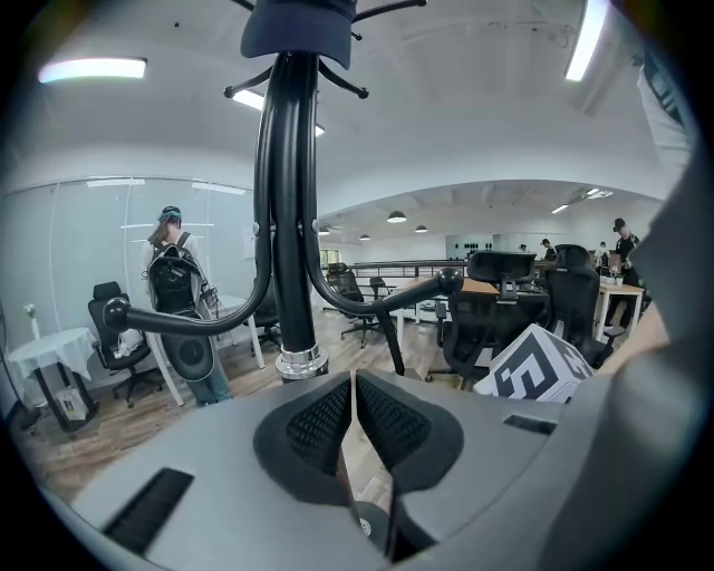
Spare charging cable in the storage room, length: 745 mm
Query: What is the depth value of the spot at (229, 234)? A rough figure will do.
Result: Roughly 2.1 m from the viewpoint.
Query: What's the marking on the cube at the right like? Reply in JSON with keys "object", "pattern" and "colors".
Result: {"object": "cube", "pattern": "blocky square fiducial-style marker", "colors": ["black", "white"]}
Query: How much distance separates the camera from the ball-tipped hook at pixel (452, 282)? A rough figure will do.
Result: It's 0.1 m away.
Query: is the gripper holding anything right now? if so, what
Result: Nothing visible in its grip
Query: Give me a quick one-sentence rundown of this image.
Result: A fisheye view from a gripper facing a black coat stand with curved hooks, in a bright office with desks, black chairs and several people in the background.
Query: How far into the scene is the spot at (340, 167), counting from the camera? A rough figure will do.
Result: It's roughly 2.9 m from the lens.
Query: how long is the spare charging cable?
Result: The spare charging cable is 745 mm long.
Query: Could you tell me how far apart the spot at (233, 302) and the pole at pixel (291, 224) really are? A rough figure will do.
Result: 1.9 m
